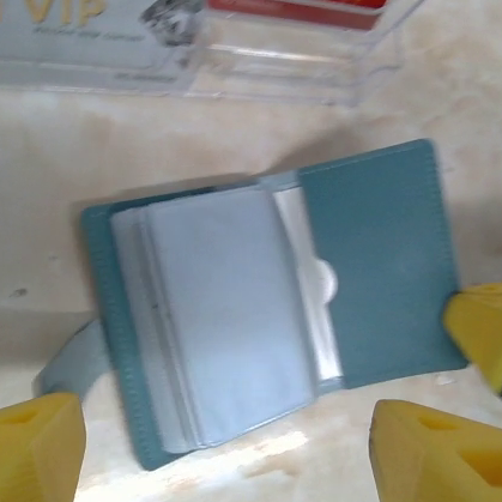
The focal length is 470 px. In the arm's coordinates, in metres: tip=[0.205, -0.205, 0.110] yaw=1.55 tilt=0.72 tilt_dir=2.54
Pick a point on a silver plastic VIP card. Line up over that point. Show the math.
Silver plastic VIP card: at (71, 22)
Where the gripper would land: (120, 367)
Gap right in the picture ≈ -0.027 m
Gap up in the picture ≈ 0.120 m
Picture right, in the arm's axes = (cos(yaw), sin(yaw)) = (cos(1.55), sin(1.55)) = (0.021, 1.000)
Picture up, in the arm's axes = (-sin(yaw), cos(yaw)) = (-1.000, 0.021)
Move = gap right * picture right + gap up * picture up = -0.027 * (0.021, 1.000) + 0.120 * (-1.000, 0.021) = (-0.121, -0.024) m
Target = tip + move = (0.205, -0.205) + (-0.121, -0.024) = (0.084, -0.229) m
Distance to move = sqrt((-0.121)^2 + (-0.024)^2) = 0.123 m
Lined up before moving (within 0.02 m)? 0.123 >= 0.02, so no
